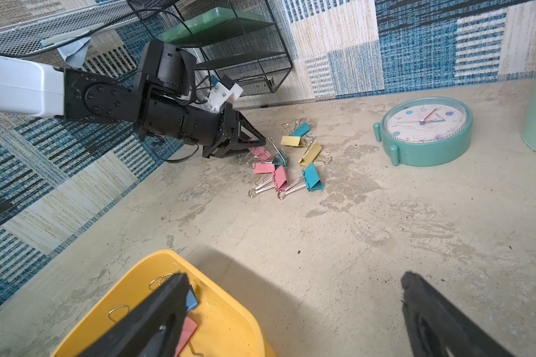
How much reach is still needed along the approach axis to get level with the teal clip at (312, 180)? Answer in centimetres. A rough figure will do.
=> Approximately 26 centimetres.
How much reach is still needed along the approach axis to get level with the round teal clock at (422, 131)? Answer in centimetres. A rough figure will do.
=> Approximately 26 centimetres.
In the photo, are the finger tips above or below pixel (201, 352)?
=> Above.
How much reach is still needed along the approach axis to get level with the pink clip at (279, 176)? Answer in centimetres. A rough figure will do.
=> Approximately 30 centimetres.
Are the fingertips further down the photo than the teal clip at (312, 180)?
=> Yep.
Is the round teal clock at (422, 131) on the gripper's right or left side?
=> Right.
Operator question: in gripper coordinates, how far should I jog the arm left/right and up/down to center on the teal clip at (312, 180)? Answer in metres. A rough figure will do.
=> Right: 0.03 metres, then down: 0.11 metres.
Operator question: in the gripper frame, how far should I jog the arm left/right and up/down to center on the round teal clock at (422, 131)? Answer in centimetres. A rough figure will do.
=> Right: 19 centimetres, then down: 3 centimetres.
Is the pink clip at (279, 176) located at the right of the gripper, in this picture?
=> Nope.
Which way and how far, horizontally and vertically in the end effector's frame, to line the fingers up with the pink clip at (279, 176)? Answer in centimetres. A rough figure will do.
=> Left: 3 centimetres, then down: 13 centimetres.
